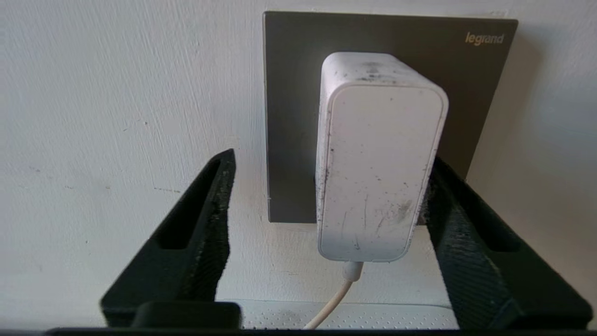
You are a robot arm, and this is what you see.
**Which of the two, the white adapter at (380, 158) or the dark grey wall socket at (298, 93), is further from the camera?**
The dark grey wall socket is further.

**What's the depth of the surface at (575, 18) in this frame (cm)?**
About 11.2 cm.

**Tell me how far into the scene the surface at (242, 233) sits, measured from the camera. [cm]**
I'd estimate 16.7 cm.

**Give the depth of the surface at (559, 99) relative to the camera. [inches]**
The camera is 4.9 in from the surface at (559, 99).

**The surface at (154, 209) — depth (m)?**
I'd estimate 0.157 m.

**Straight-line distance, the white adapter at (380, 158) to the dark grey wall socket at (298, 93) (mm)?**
Straight line: 49 mm.

